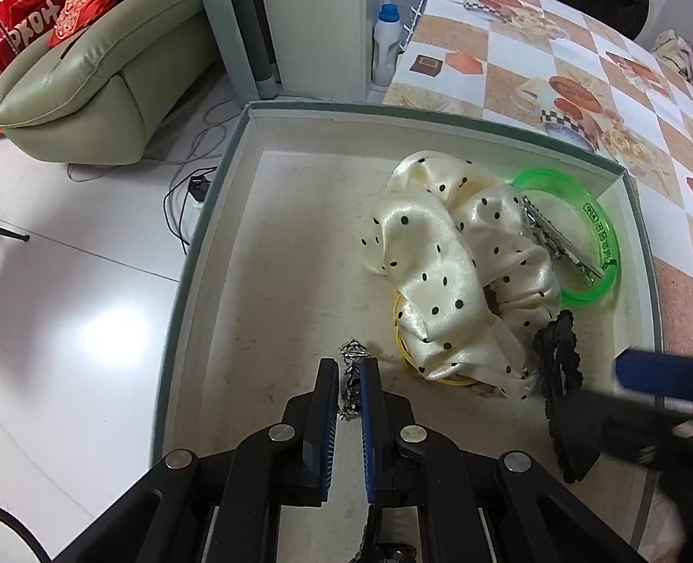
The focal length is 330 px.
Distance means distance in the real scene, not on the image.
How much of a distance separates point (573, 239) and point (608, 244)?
0.022m

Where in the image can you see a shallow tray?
[218,216]

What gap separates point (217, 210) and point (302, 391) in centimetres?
8.4

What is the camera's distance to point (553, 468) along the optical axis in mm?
114

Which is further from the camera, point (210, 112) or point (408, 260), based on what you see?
point (210, 112)

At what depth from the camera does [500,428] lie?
0.403ft

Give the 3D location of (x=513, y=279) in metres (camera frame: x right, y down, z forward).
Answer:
(0.061, -0.001, 0.111)

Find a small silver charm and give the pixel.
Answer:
(354, 354)

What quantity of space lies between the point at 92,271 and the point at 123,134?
1.390ft

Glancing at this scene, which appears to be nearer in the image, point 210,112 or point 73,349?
point 73,349

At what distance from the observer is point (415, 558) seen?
0.104 meters

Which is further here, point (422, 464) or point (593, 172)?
point (593, 172)

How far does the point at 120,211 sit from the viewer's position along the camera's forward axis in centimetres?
84.1

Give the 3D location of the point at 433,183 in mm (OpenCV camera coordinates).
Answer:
(31, -35, 112)

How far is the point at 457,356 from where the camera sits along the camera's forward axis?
104 millimetres

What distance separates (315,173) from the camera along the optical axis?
0.167m

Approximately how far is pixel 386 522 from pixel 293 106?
191 millimetres

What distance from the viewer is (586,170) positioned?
14.2cm

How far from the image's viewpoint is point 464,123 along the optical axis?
0.463ft
